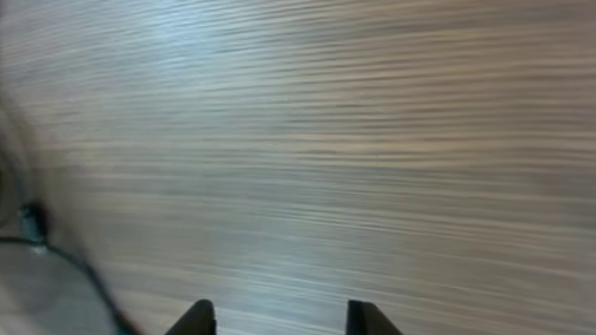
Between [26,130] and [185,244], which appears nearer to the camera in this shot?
[185,244]

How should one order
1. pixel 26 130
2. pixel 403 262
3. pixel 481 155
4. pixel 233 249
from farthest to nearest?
1. pixel 26 130
2. pixel 233 249
3. pixel 403 262
4. pixel 481 155

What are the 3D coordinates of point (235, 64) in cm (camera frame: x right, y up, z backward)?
(-2.7, 4.5, -19.5)

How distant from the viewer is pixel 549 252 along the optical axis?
0.556 ft

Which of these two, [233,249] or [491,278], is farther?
[233,249]

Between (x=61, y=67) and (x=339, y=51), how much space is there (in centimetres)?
15.4

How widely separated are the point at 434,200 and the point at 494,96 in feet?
0.15

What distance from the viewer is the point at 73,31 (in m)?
0.22

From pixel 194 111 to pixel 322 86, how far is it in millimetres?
65

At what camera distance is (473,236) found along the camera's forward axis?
17.8 cm

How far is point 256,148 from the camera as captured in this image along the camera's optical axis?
20.4cm

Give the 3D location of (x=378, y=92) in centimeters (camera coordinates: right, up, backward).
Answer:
(3.1, 2.9, -17.5)

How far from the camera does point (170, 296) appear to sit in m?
0.25

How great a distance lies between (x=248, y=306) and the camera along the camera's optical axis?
0.769 feet

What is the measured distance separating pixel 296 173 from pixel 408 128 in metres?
0.05

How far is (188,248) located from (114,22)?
0.12m

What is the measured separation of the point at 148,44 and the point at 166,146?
49 mm

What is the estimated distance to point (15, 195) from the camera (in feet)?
0.92

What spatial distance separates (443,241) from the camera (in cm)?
18.4

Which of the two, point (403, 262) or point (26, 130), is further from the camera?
point (26, 130)

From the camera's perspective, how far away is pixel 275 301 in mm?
226

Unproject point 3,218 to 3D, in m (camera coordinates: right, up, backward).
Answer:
(-0.197, -0.034, -0.294)

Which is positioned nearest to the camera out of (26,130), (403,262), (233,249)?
(403,262)
